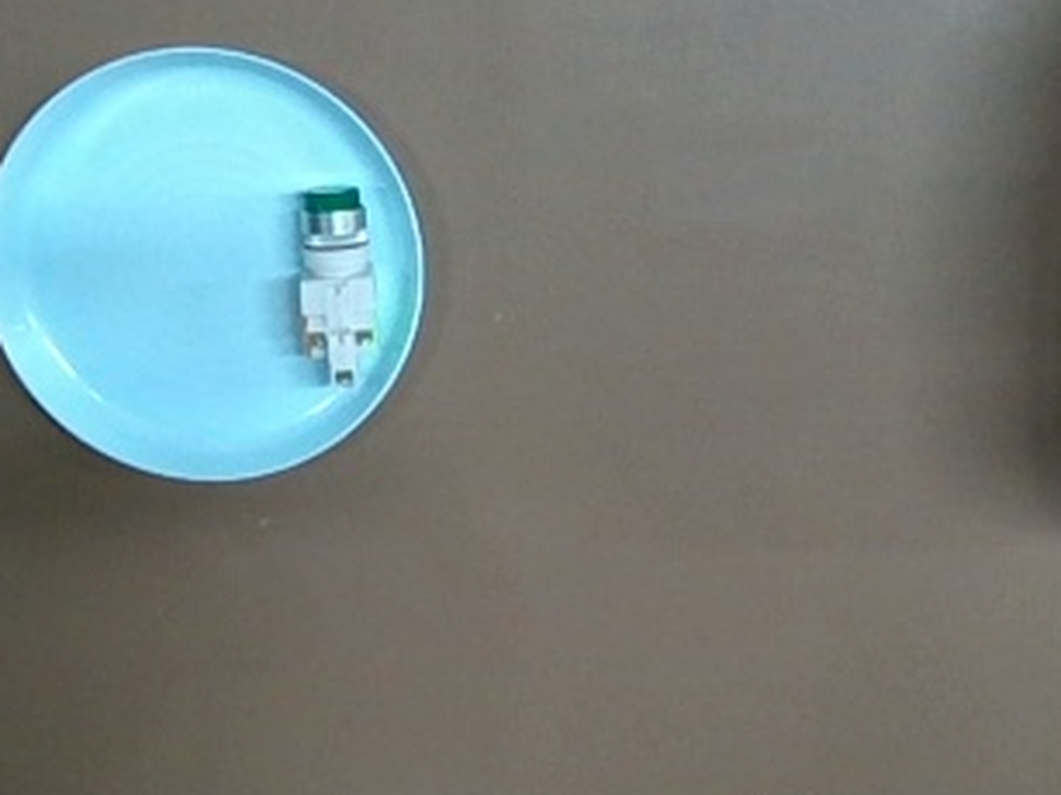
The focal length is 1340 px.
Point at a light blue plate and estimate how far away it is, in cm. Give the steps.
Location: (143, 212)
Opposite edges: (202, 50), (202, 478)
Apparent size = 478 - 50 = 428 px
Physical size ≈ 18.3 cm
Depth = focal length × physical size / apparent size = 1340 × 18.3 / 428 = 57.3 cm
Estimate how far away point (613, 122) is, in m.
0.560
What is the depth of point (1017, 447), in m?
0.595
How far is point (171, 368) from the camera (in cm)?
58.2
